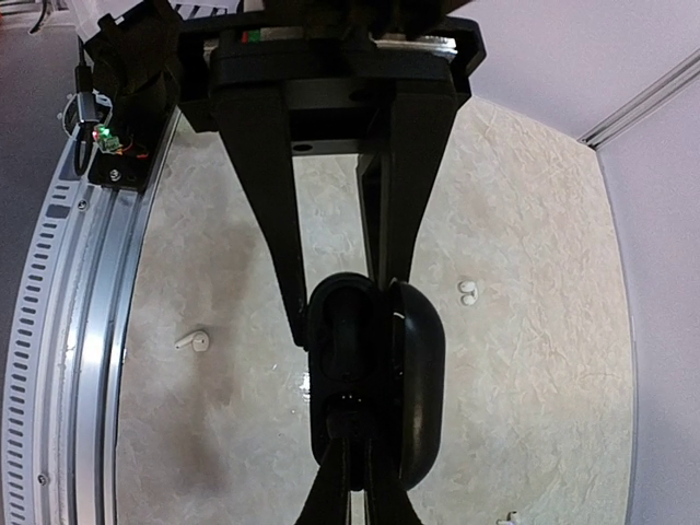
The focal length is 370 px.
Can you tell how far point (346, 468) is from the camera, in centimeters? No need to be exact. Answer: roughly 8 cm
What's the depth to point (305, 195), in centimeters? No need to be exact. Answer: roughly 39 cm
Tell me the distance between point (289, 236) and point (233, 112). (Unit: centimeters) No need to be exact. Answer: roughly 4 cm
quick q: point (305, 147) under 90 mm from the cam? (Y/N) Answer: N
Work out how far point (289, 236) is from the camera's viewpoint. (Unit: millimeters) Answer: roughly 105 mm
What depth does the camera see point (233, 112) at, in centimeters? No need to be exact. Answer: roughly 9 cm
